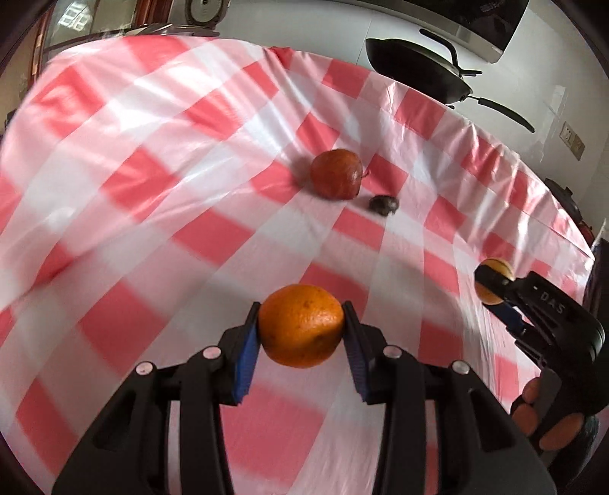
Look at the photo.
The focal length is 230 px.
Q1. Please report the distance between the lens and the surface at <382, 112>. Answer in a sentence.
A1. That's 260 millimetres.

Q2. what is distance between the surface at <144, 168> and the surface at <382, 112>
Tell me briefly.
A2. About 285 millimetres, straight-line.

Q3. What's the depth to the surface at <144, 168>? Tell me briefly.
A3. Estimated at 160 millimetres.

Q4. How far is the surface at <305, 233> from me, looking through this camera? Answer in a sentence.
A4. It's roughly 229 millimetres from the lens.

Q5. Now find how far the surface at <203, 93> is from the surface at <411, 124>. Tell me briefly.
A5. About 259 millimetres.

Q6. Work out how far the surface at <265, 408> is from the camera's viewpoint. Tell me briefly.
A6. Estimated at 111 millimetres.

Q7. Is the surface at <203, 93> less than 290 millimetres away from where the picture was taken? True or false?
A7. True.

